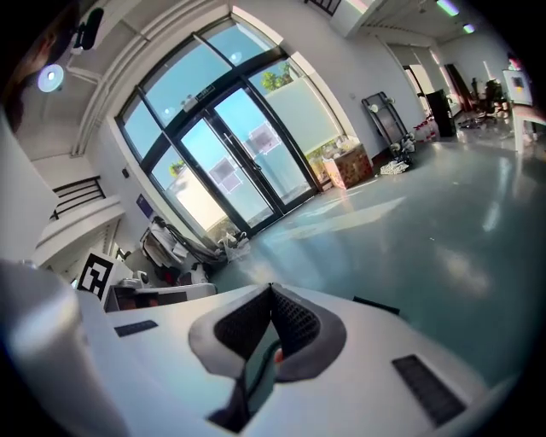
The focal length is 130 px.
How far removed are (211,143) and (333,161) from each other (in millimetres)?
1964

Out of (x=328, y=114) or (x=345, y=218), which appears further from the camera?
(x=328, y=114)

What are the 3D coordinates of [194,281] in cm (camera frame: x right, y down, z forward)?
(-134.3, 103.2, 194.5)

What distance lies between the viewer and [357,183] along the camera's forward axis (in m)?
1.71

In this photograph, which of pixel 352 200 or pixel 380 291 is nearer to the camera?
pixel 380 291

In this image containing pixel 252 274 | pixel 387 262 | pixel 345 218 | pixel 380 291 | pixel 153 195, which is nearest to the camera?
pixel 380 291

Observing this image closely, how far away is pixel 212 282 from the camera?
2.00 m

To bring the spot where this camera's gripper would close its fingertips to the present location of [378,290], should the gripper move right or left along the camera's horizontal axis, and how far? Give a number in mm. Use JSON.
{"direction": "right", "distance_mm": 634}

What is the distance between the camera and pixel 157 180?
205.0cm

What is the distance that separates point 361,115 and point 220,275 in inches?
138.50

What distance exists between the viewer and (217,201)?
222.2 centimetres

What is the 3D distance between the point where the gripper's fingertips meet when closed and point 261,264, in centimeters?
156.8

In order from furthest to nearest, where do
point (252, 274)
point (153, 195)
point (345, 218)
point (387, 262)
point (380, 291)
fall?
point (153, 195) > point (252, 274) > point (345, 218) > point (387, 262) > point (380, 291)

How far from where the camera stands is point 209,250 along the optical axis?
85.93 inches

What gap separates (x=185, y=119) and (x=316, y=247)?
9.293 ft

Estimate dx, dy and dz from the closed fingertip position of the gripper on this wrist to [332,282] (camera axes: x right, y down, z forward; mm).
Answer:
(442, 387, 728)

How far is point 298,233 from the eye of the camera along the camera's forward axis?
5.377 ft

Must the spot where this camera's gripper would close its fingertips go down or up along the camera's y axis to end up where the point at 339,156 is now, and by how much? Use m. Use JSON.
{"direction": "up", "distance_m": 0.973}

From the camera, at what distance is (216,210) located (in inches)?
91.98

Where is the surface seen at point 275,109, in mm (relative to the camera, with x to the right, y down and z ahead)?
(64, -1837, 1719)

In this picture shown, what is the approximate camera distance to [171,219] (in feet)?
6.79

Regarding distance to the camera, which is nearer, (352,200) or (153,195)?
(352,200)

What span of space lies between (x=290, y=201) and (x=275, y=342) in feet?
6.72

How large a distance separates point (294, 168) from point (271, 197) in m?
0.64

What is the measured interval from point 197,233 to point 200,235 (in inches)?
2.53

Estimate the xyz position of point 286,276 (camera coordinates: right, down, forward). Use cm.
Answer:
(13.5, 51.6, 117.6)

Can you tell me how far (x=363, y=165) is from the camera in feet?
5.34
